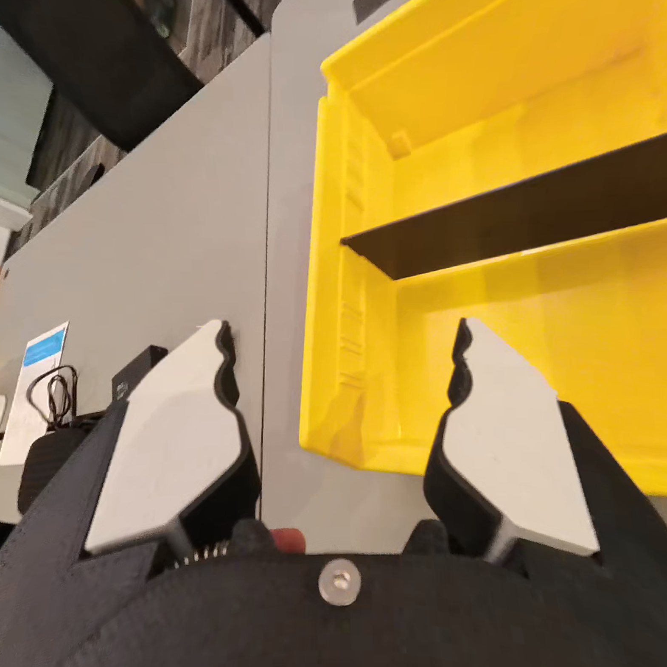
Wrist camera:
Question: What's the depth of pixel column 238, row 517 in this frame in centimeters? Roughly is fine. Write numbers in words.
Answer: seven centimetres

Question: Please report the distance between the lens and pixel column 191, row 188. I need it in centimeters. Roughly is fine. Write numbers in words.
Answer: fifty-seven centimetres

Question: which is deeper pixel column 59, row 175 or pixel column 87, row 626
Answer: pixel column 59, row 175

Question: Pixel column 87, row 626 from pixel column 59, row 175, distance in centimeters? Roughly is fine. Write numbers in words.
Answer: five hundred three centimetres

